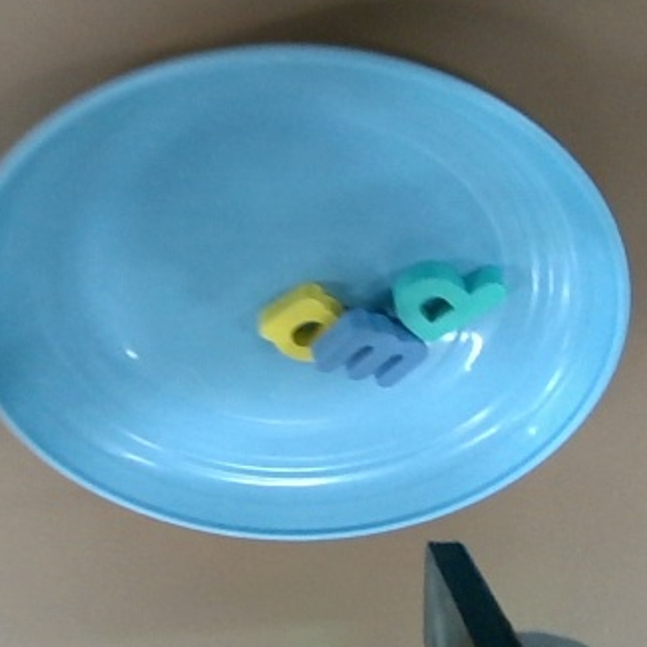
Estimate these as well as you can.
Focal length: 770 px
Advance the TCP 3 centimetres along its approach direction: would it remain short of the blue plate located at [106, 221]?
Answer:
yes
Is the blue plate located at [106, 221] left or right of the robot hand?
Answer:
left
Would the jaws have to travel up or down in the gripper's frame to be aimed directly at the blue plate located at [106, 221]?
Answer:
up
